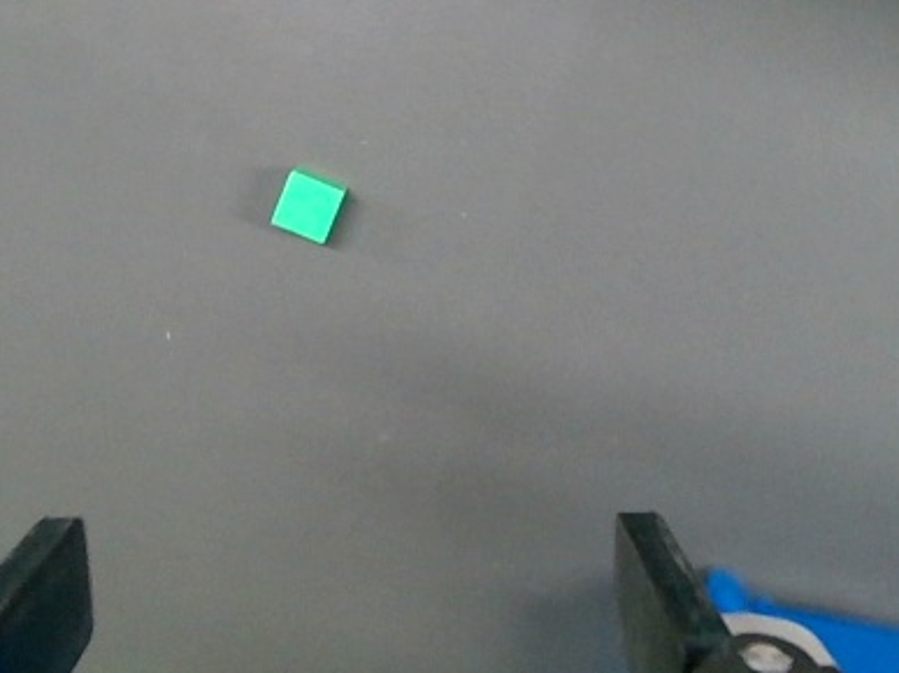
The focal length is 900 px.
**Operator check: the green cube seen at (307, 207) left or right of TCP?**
Left.

